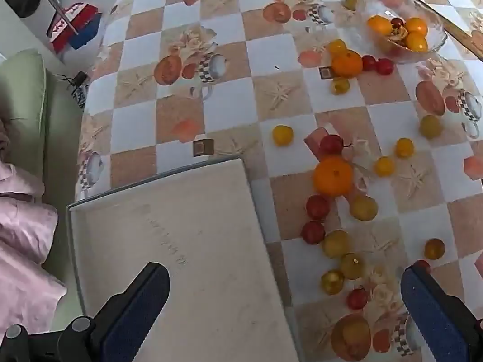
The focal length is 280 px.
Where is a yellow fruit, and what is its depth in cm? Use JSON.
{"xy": [334, 246], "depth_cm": 25.0}
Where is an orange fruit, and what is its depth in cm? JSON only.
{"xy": [334, 172], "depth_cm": 25.9}
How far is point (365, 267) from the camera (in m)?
0.264
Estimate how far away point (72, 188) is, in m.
0.625
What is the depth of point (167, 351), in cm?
23.6
